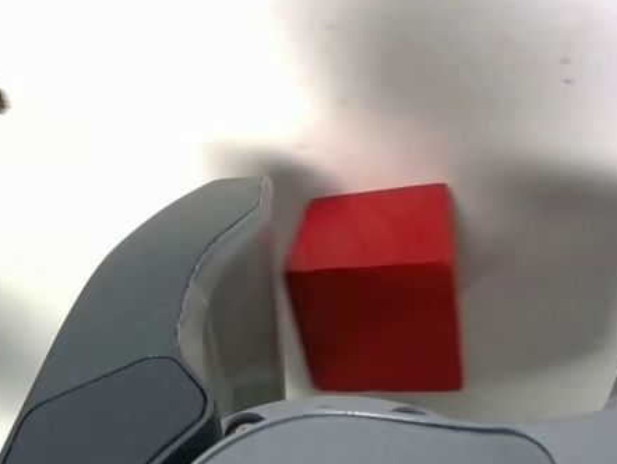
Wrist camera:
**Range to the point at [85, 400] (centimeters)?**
7.0 centimeters

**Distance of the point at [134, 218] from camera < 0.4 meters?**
yes

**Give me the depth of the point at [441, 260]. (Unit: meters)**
0.123 meters

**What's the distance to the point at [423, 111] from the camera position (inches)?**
5.8 inches

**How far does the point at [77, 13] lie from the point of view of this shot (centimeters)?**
14.9 centimeters

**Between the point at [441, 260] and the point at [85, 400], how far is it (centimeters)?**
8.1 centimeters

